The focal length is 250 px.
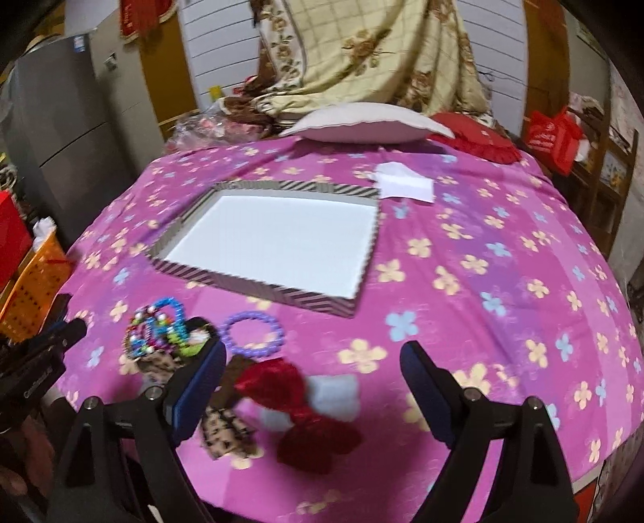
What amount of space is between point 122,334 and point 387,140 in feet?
2.334

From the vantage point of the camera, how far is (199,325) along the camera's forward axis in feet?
0.862

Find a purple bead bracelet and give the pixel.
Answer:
[254,334]

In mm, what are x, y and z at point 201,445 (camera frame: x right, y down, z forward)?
(-106, 167, 181)

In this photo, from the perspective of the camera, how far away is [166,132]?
1.157 meters

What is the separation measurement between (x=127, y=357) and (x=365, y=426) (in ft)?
0.998

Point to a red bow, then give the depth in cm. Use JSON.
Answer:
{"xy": [298, 406], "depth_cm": 16.0}

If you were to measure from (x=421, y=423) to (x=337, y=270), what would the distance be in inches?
8.17

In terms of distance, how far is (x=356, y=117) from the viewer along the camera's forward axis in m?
0.501

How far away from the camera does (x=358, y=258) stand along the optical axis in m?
0.325

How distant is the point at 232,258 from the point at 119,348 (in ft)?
0.726

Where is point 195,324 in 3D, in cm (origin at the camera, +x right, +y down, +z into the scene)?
(-13.7, 5.9, 26.5)

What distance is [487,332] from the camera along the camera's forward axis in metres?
0.223

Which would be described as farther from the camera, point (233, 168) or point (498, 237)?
point (233, 168)

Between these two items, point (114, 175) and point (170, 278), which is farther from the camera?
point (114, 175)

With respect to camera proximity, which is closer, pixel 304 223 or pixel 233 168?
pixel 304 223

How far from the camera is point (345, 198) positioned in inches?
16.15

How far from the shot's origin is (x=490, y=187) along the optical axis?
0.441 m

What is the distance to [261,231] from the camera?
15.25 inches
